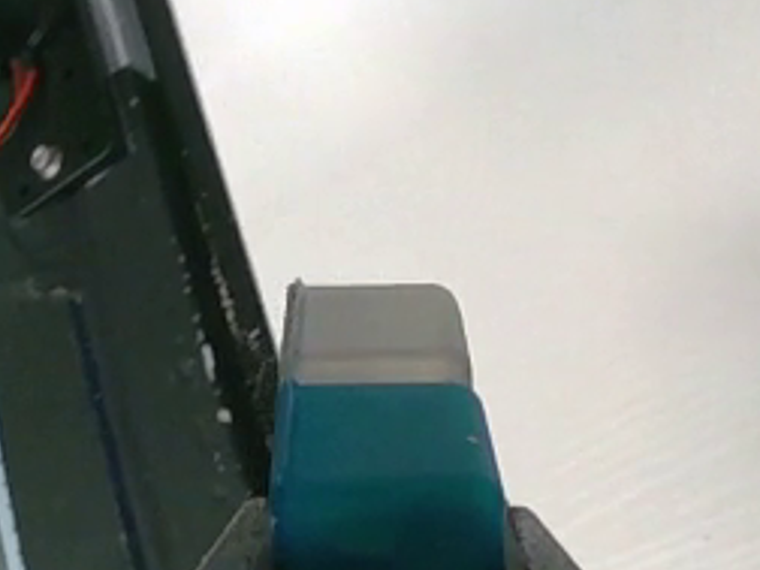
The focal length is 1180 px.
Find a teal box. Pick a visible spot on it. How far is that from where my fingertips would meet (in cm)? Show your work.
Where the fingertips would meet: pixel (399, 527), depth ≈ 14.9 cm
Teal box: pixel (381, 508), depth ≈ 11.8 cm
Ahead = object depth − fingertip depth = 11.8 − 14.9 = -3.1 cm
Right of the fingertips ≈ -0.2 cm
Down from the fingertips ≈ -0.5 cm
Total distance = √(ahead² + right² + down²) = √((-3.1)² + (-0.2)² + (-0.5)²) = 3.1 cm
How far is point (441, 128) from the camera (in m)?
0.443
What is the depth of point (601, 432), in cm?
39.2
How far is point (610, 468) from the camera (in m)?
0.389
